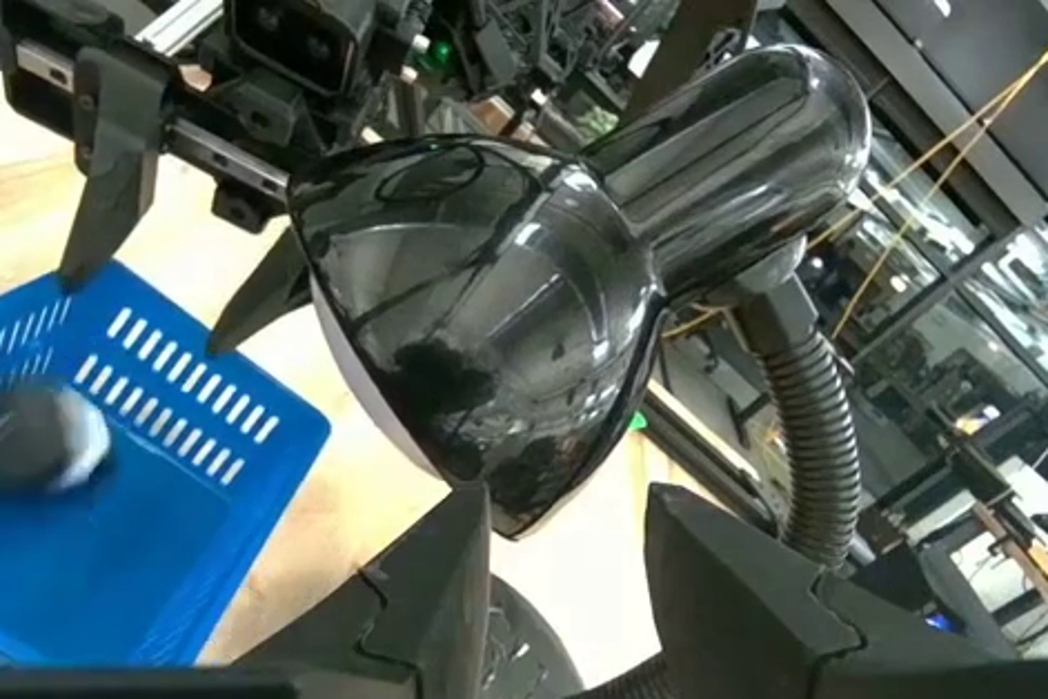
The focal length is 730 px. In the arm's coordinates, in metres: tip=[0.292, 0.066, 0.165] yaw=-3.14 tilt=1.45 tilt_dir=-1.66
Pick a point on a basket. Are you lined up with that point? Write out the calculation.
Basket: pixel (105, 553)
Going straight down, the gripper lands: below the picture
Gap right in the picture ≈ -0.060 m
Gap up in the picture ≈ 0.110 m
Picture right, in the arm's axes = (cos(yaw), sin(yaw)) = (cos(-3.14), sin(-3.14)) = (-1.000, -0.002)
Picture up, in the arm's axes = (-sin(yaw), cos(yaw)) = (0.002, -1.000)
Move = gap right * picture right + gap up * picture up = -0.060 * (-1.000, -0.002) + 0.110 * (0.002, -1.000) = (0.060, -0.110) m
Goal = tip + move = (0.292, 0.066) + (0.060, -0.110) = (0.352, -0.044) m
Length of the move = sqrt(0.060^2 + (-0.110)^2) = 0.125 m
Lined up (within 0.02 m)? 0.125 >= 0.02, so no
